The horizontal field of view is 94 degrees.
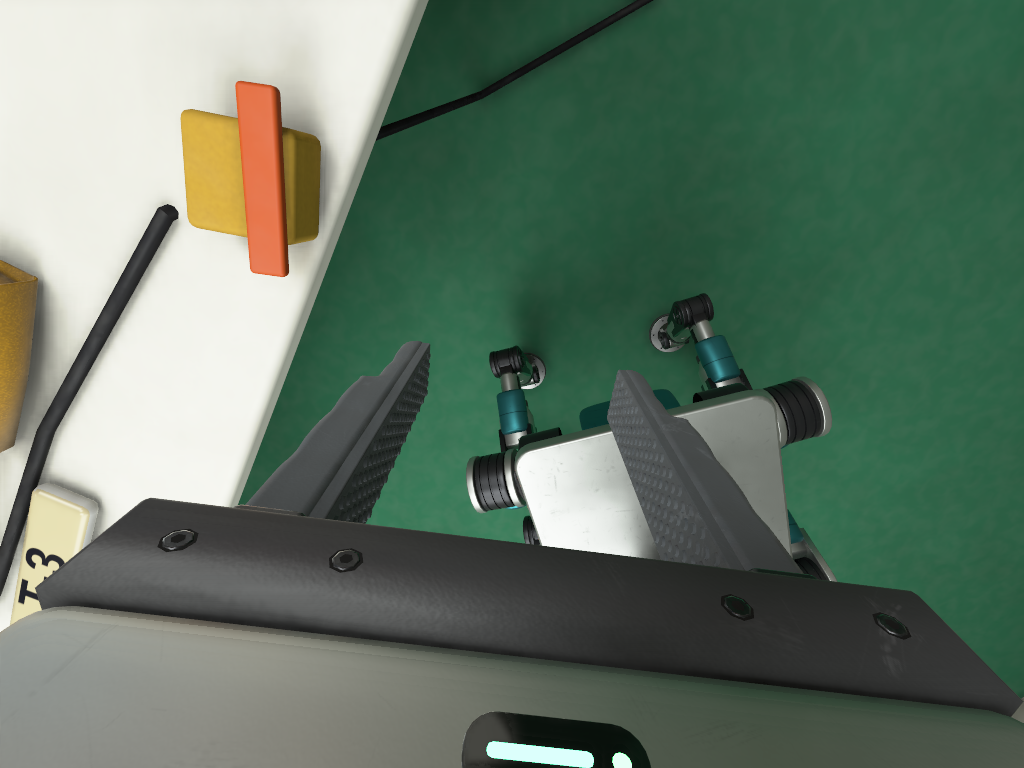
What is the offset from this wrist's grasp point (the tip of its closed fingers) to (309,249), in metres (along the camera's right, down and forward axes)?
(-0.199, -0.128, 0.248)

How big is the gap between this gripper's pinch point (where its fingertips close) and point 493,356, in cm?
82.9

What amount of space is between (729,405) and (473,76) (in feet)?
2.92

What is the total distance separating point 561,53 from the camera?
101.1 cm

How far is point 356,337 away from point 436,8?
2.491 ft

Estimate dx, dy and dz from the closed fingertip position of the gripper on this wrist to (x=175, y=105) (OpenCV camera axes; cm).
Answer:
(-29.8, -24.2, 20.7)

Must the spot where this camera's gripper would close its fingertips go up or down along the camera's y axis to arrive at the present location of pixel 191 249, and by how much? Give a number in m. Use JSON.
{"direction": "up", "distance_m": 0.129}

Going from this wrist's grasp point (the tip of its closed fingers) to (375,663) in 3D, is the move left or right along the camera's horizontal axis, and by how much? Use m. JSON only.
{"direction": "left", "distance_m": 0.020}

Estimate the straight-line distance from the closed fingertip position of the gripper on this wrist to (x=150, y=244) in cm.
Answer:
44.3

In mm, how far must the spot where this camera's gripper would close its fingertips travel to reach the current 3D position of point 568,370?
1079

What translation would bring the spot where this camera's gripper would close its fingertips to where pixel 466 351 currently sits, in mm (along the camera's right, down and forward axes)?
(-126, -86, 1060)

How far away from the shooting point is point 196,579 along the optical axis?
0.205 feet

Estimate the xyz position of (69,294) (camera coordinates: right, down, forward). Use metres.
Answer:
(-0.450, -0.091, 0.483)

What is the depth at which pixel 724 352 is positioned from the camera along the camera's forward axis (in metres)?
0.92

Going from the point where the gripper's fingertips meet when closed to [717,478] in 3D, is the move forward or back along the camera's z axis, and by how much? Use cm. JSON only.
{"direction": "back", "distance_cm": 8.1}

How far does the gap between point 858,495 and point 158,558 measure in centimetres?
171.8

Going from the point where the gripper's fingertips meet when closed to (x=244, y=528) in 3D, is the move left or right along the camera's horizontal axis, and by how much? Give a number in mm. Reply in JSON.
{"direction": "left", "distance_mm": 45}

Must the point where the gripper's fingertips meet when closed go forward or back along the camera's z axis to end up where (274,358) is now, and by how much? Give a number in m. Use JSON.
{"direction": "forward", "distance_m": 0.293}

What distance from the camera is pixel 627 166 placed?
3.565ft

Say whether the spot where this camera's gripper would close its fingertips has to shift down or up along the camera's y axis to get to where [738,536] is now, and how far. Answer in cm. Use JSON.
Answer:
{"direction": "down", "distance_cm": 3.5}
